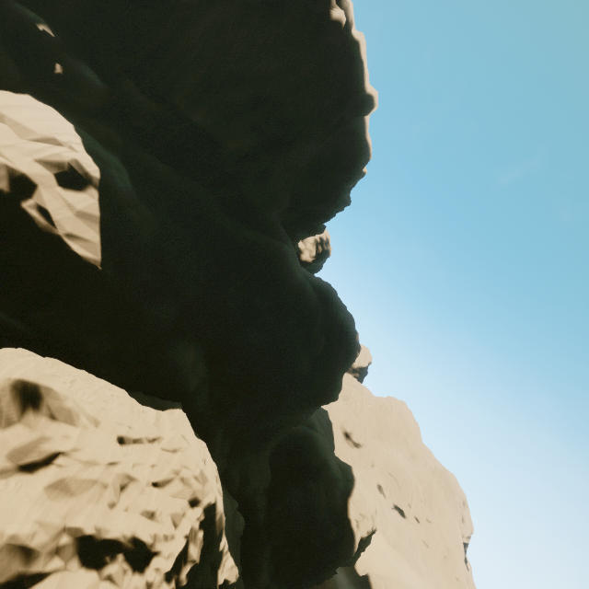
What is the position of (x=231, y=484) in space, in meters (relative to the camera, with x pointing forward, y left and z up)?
(25.19, 5.39, -16.25)

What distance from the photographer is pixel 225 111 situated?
84.9 feet

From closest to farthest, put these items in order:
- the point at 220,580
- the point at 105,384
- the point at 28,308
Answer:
the point at 105,384 < the point at 28,308 < the point at 220,580

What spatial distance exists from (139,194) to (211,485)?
743 inches

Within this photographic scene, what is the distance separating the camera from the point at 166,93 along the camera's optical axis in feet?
83.1

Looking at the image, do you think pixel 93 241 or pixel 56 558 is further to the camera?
pixel 93 241

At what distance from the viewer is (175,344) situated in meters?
22.1

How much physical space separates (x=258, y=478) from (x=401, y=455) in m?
57.7

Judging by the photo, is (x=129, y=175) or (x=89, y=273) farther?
(x=129, y=175)

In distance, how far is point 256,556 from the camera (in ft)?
88.3

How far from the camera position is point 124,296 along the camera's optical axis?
1842cm

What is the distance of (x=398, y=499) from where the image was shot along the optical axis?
61656 millimetres

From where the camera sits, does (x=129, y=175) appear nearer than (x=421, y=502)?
Yes

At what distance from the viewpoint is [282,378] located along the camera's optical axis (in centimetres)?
2686

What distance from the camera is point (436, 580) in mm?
52344

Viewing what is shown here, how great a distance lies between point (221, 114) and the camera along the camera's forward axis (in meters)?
26.1

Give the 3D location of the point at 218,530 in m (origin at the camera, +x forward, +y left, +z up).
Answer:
(13.79, 3.55, -11.05)

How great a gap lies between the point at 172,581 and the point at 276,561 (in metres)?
22.1

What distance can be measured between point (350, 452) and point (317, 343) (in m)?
54.4

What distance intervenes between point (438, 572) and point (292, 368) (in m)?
57.8

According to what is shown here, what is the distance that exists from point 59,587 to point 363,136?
42.4 m

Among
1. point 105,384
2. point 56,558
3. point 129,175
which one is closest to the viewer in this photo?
point 56,558

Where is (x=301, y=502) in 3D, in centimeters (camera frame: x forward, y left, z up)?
(3077, -72, -2168)
